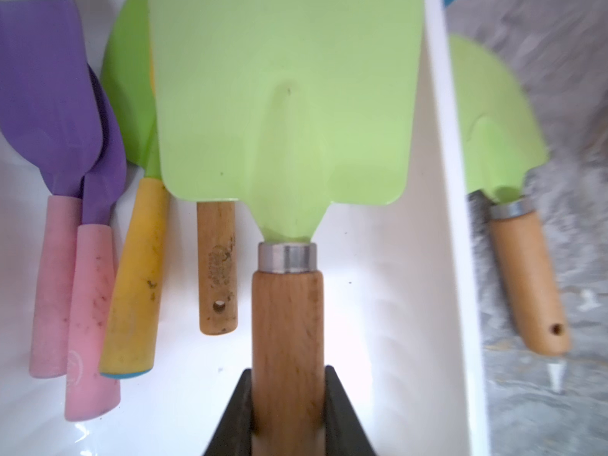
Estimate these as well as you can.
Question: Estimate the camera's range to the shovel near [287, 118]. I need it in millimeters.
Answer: about 73 mm

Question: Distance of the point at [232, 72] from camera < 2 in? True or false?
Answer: false

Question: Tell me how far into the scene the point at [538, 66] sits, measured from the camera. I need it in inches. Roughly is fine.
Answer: about 7 in

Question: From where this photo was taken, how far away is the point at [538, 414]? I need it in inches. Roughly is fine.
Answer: about 7 in

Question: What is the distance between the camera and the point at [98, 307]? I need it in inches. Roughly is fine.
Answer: about 6 in

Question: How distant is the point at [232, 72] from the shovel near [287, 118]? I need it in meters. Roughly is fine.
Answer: about 0.02 m

